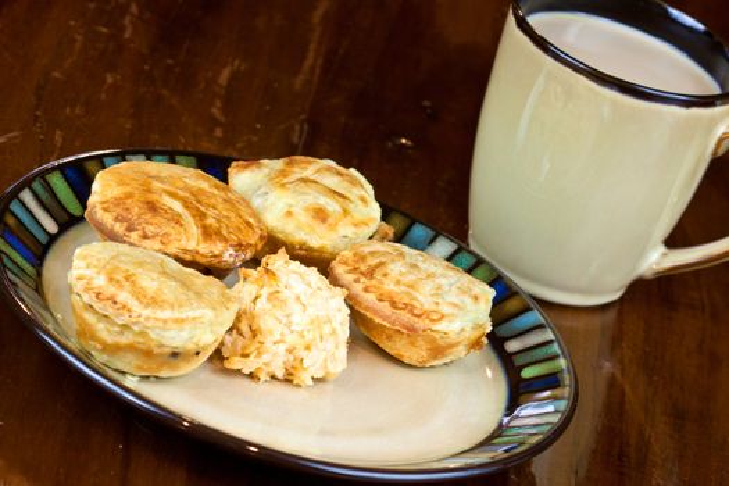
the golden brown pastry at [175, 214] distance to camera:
697 mm
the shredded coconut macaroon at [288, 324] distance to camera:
684 mm
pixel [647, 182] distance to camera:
786 mm
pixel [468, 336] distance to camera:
720 mm
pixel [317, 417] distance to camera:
673 mm
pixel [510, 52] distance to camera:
795 mm
